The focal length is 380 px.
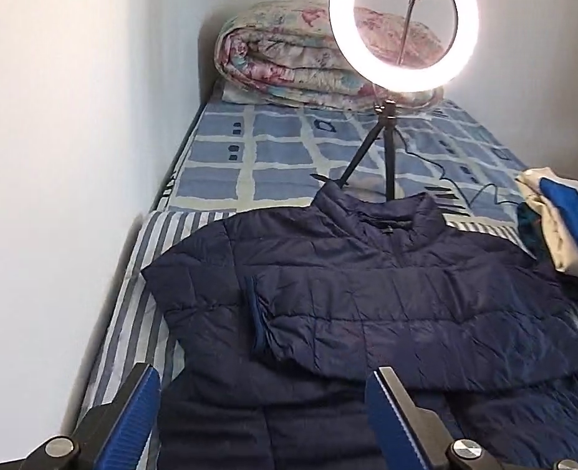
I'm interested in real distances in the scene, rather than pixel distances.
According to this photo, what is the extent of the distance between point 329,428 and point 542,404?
10.48 inches

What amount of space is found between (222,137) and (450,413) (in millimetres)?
787

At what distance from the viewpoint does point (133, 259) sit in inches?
19.32

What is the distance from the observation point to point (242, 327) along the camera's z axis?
1.323ft

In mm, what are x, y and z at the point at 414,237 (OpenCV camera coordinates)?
(198, 1, 580)

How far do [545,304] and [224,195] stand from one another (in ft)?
1.862

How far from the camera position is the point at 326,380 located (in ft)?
1.173

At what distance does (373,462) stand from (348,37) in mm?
553

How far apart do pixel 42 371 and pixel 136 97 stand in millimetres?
425

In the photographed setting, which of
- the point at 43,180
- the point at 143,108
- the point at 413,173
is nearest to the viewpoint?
the point at 43,180

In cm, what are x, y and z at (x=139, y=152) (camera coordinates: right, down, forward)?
(-23.9, -13.9, 58.2)

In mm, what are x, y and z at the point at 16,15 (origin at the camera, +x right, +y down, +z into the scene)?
(-207, -182, 209)

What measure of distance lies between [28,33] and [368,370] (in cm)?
44.3

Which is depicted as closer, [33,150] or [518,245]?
[33,150]

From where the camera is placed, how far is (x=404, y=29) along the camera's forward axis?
54.0 cm

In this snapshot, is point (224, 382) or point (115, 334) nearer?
point (224, 382)

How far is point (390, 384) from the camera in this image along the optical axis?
96 mm

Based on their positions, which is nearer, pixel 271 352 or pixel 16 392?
pixel 16 392

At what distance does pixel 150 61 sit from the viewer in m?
0.579

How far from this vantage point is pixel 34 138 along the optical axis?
0.275 meters

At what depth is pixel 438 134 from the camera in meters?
1.114

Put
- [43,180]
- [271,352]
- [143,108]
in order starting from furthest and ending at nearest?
[143,108], [271,352], [43,180]

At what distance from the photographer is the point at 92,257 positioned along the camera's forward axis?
418mm
